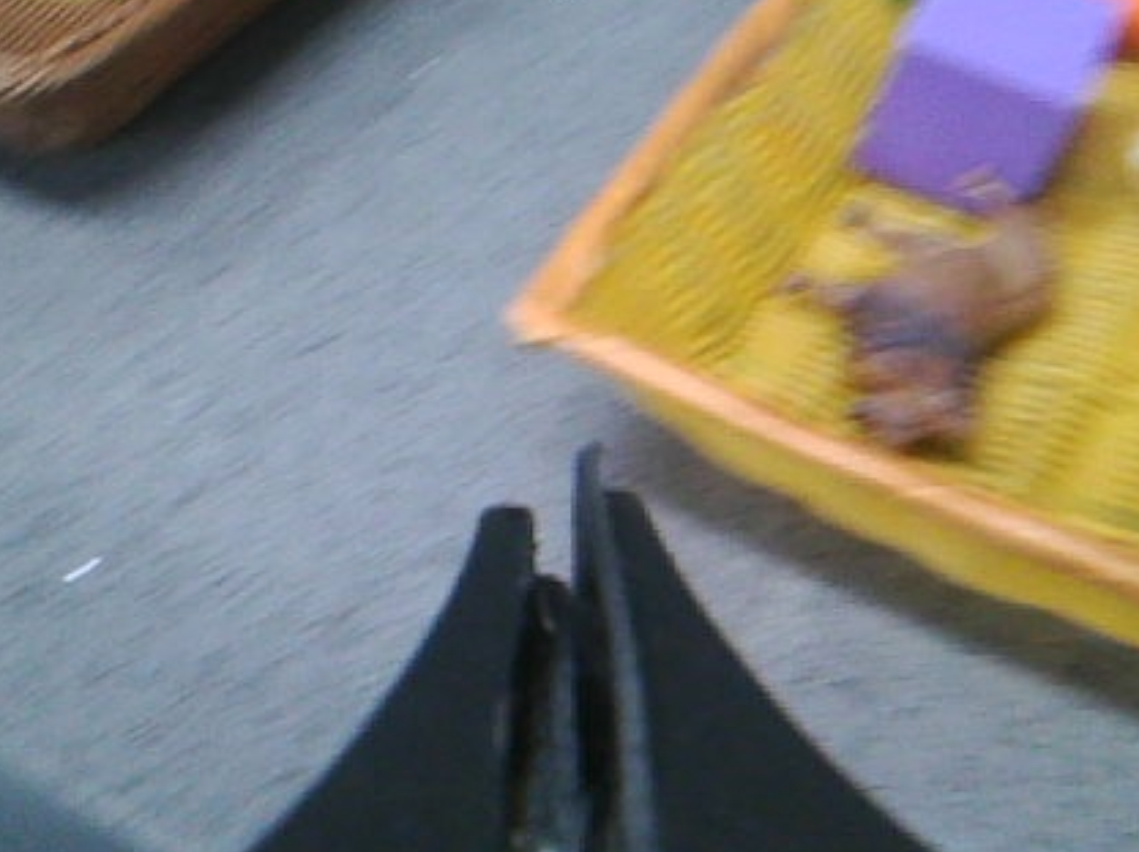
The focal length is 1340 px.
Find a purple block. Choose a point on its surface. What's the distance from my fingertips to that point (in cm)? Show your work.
Where the fingertips would meet: pixel (574, 605), depth ≈ 11.7 cm
Purple block: pixel (1006, 47), depth ≈ 43.0 cm
Forward = object depth − fingertip depth = 43.0 − 11.7 = 31.3 cm
Right of the fingertips ≈ 14.5 cm
Down from the fingertips ≈ -9.2 cm
Total distance = √(forward² + right² + down²) = √(31.3² + 14.5² + (-9.2)²) = 35.7 cm
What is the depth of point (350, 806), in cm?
7.1
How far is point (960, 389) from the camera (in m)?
0.377
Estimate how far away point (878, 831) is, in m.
0.067
